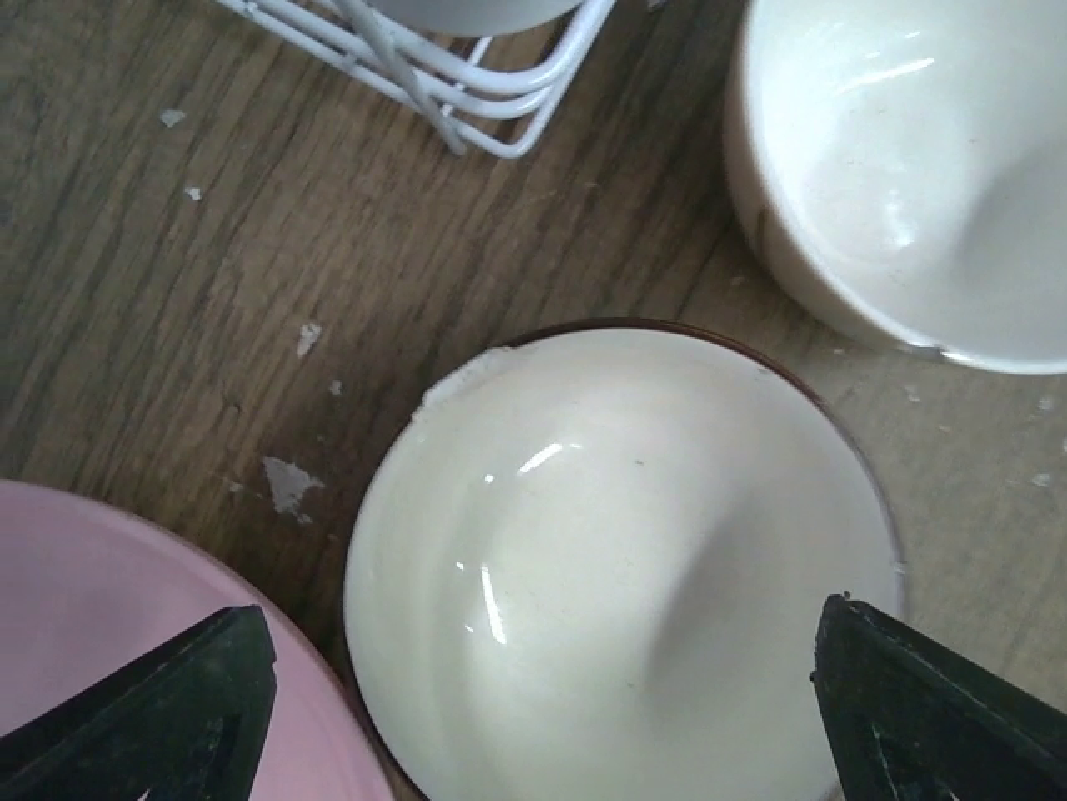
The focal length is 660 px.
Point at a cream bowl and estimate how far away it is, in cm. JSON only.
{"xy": [612, 521], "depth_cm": 17.9}
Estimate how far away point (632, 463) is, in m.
0.18
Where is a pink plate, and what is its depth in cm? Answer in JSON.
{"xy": [97, 584], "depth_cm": 15.3}
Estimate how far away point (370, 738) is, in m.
0.13
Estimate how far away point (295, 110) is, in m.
0.19
